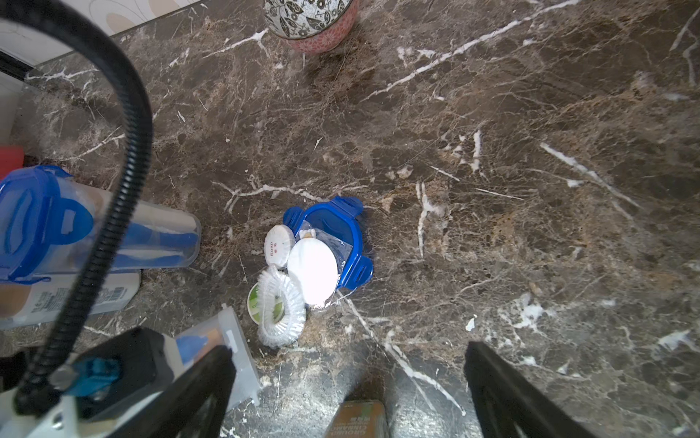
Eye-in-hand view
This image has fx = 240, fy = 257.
> Estimate how much forward motion is left before the fingertips come level with the loose blue lid. Use cm. Leave out the unit. It may not be in the frame, in which case answer "skip".
15.2
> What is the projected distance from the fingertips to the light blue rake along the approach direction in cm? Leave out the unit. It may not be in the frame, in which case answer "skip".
skip
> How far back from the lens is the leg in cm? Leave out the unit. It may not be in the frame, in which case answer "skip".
skip
